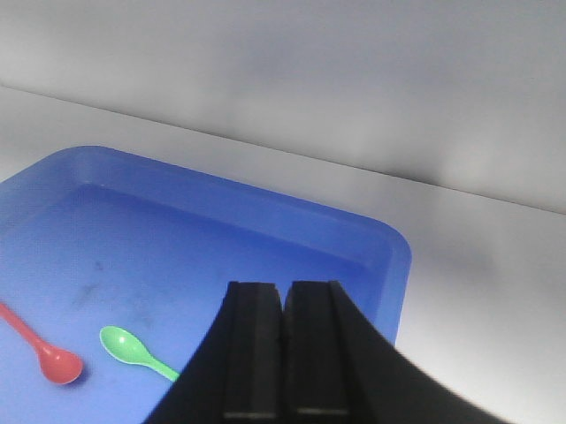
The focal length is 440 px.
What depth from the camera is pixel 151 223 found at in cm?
37.0

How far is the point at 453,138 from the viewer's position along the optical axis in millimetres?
438

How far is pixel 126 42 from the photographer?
1.675 feet

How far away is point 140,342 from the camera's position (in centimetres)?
26.7

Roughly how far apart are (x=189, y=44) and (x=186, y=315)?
0.316m

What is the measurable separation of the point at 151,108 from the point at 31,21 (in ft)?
0.590

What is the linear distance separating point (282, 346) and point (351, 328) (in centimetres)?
1.5

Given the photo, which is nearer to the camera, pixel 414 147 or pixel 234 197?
pixel 234 197

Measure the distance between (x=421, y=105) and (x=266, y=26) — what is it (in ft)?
0.571

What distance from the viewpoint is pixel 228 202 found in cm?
37.5

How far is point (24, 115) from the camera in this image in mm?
535

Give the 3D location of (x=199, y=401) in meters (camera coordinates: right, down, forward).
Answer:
(-0.013, 0.033, 0.071)

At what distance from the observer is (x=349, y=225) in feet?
1.135

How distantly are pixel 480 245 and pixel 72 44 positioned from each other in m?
0.509

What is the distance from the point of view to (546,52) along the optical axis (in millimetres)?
375

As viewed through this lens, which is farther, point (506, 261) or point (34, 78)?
point (34, 78)

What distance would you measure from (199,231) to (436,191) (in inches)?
9.81

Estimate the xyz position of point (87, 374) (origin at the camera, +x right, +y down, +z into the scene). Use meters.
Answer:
(-0.112, 0.101, 0.254)

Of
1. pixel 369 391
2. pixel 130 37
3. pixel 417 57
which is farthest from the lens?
pixel 130 37

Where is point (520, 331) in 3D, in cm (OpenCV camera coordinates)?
(16.6, 9.3, 30.9)

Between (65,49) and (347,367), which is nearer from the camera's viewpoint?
(347,367)

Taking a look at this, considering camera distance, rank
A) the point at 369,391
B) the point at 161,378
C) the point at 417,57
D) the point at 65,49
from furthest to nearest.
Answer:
the point at 65,49
the point at 417,57
the point at 161,378
the point at 369,391

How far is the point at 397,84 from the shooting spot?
0.430 metres
